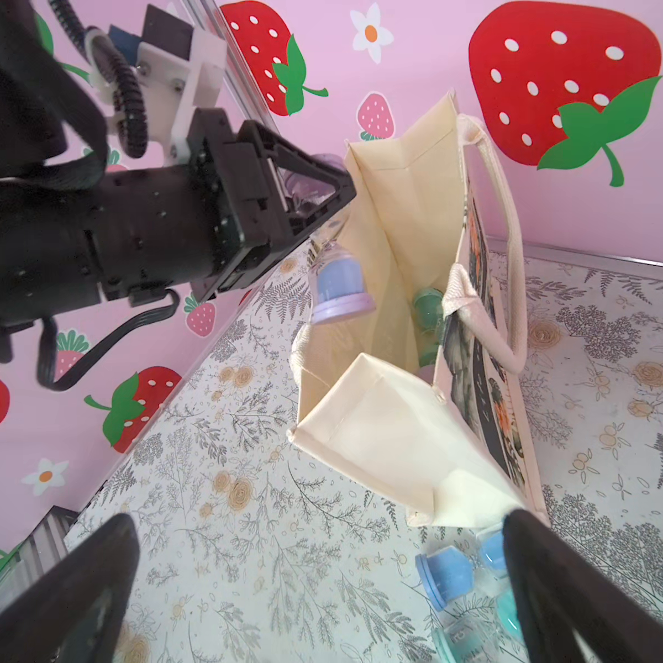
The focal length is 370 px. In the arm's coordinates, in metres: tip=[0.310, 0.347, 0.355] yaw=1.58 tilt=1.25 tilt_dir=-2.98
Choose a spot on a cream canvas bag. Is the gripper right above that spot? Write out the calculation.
Cream canvas bag: pixel (403, 229)
Going straight down, the gripper lands at: (478, 651)
Gap right in the picture ≈ 0.031 m, after correcting for the viewing angle (in raw pixels, the point is left of the landing spot)
Gap up in the picture ≈ 0.330 m
Picture right, in the arm's axes = (cos(yaw), sin(yaw)) = (cos(1.58), sin(1.58)) = (-0.009, 1.000)
Picture up, in the arm's axes = (-sin(yaw), cos(yaw)) = (-1.000, -0.009)
Move = gap right · picture right + gap up · picture up = 0.031 · (-0.009, 1.000) + 0.330 · (-1.000, -0.009) = (-0.330, 0.028) m
New position = tip + move = (0.310, 0.347) + (-0.330, 0.028) = (-0.020, 0.375) m
Distance to move = √((-0.330)² + 0.028²) = 0.331 m
Lined up (within 0.02 m)? 0.331 ≥ 0.02, so no
